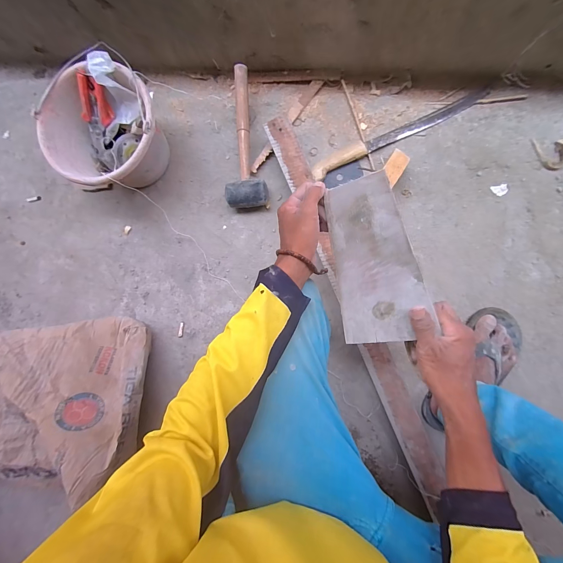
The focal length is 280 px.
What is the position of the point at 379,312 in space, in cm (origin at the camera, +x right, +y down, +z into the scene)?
(12.9, 4.1, 37.1)

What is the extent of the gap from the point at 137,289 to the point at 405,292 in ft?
2.067

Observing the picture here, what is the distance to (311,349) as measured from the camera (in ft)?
1.257

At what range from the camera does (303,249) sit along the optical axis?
356 millimetres

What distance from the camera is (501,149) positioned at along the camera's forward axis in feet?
1.948

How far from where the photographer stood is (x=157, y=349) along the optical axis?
697 millimetres

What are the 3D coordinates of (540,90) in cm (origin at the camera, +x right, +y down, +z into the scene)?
(54.5, -40.2, 59.3)

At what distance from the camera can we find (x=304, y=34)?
575mm

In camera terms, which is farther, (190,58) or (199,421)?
(190,58)

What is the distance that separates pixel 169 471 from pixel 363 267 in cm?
30.6

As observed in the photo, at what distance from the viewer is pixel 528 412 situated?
1.403 feet

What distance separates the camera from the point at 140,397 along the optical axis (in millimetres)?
595

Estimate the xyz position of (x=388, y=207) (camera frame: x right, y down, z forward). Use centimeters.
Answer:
(13.0, -9.0, 34.1)

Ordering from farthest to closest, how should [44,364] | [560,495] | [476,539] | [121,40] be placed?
[121,40] → [44,364] → [560,495] → [476,539]

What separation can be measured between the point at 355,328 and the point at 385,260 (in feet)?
0.335

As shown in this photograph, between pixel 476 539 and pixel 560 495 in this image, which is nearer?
pixel 476 539

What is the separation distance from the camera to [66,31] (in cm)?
65.4

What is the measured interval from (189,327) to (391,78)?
741mm

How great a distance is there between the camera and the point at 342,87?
64.9cm

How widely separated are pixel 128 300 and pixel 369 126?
2.339 feet

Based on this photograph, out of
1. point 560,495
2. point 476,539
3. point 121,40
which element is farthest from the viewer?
point 121,40

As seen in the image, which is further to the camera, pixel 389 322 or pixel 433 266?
pixel 433 266

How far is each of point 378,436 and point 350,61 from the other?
0.837 m
